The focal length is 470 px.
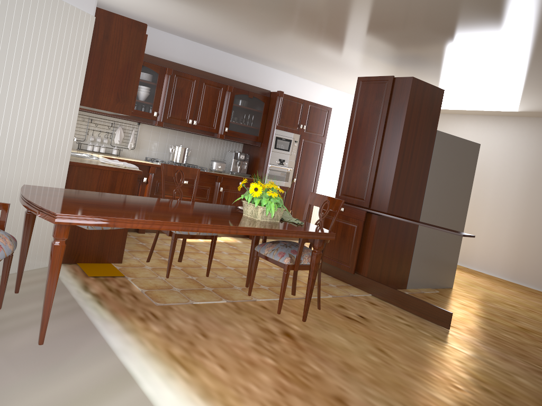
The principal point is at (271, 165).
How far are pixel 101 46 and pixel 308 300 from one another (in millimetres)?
2524

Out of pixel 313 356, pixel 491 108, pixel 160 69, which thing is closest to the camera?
pixel 313 356

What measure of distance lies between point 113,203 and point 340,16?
8.75ft

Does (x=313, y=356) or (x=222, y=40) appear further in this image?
(x=222, y=40)

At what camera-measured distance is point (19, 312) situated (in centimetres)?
267

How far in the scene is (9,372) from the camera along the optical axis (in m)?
2.05

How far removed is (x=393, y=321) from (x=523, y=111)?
173 inches

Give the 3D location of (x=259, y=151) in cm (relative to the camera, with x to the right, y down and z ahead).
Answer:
(-16, -19, 644)

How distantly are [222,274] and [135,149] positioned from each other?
7.64ft

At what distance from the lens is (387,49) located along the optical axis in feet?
15.8

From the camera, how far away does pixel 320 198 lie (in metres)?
3.27

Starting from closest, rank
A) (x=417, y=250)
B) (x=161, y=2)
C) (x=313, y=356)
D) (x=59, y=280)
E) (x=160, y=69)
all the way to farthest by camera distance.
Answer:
(x=313, y=356), (x=59, y=280), (x=161, y=2), (x=417, y=250), (x=160, y=69)

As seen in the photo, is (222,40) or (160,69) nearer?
(160,69)

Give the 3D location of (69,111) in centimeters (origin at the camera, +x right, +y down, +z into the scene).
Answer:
(-151, -41, 351)

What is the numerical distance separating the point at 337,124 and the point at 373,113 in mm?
2867

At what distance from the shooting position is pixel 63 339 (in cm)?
245

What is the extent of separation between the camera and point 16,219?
3244 mm

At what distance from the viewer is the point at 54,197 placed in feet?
7.14

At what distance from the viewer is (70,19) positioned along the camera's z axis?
337 cm

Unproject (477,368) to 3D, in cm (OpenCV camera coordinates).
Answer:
(138, 136, 313)

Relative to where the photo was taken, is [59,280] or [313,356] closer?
[313,356]

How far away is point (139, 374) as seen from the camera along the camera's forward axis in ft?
7.35

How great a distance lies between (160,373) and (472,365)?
84.3 inches
